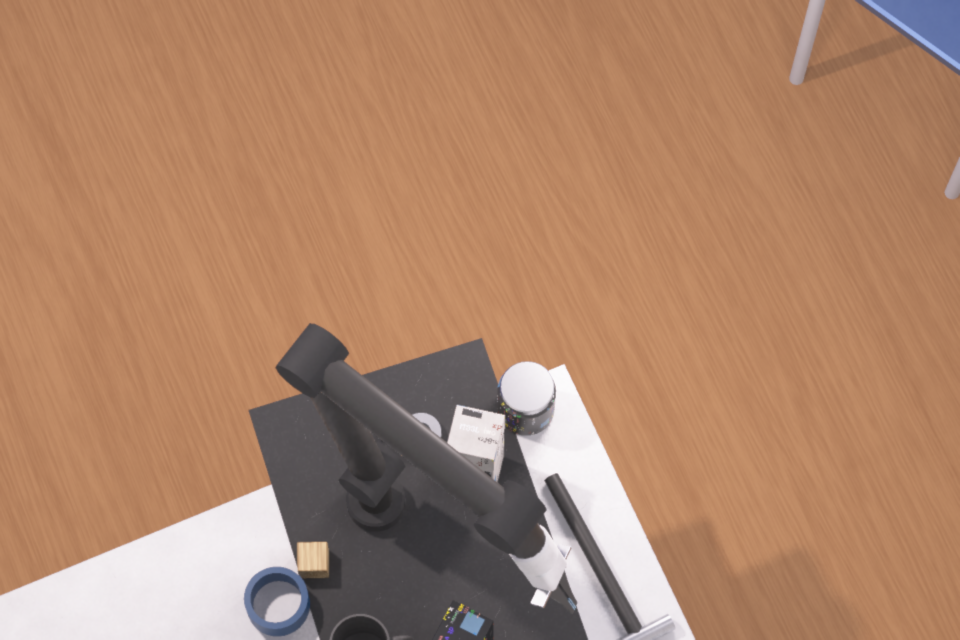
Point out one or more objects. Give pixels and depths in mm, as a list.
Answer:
- jar (526,398): 3599 mm

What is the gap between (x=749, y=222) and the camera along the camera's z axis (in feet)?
15.003

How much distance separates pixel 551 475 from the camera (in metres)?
3.641

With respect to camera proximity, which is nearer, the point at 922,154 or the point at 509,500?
the point at 509,500

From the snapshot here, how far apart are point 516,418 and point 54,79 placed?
152.7cm

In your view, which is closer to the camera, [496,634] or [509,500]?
[509,500]

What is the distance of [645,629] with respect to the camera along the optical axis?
3.553 metres

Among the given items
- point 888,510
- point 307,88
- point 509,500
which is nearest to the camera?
point 509,500

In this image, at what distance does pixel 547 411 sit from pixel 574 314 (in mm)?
904

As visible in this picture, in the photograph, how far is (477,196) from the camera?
4593 millimetres

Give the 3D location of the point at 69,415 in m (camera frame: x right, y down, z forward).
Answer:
(-0.766, 0.178, 4.431)

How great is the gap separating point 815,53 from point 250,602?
71.12 inches

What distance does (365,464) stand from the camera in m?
3.420

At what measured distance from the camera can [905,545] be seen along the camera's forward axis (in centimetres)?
434.0

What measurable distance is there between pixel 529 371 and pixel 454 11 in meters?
1.328

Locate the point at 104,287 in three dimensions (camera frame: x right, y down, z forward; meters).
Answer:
(-0.715, -0.062, 4.525)

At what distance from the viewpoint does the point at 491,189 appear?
15.087ft

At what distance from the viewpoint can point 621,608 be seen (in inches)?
140.39
